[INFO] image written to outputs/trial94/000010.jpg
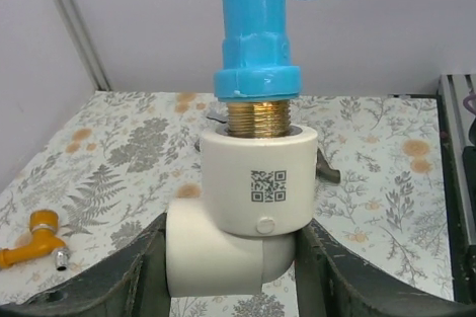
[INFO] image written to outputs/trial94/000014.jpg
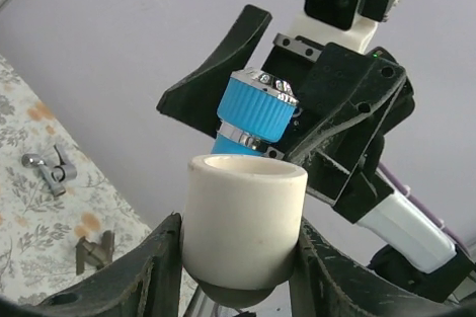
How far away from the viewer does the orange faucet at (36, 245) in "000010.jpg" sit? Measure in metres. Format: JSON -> {"value_m": 0.552}
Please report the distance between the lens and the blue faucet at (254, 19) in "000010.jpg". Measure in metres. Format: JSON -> {"value_m": 0.112}
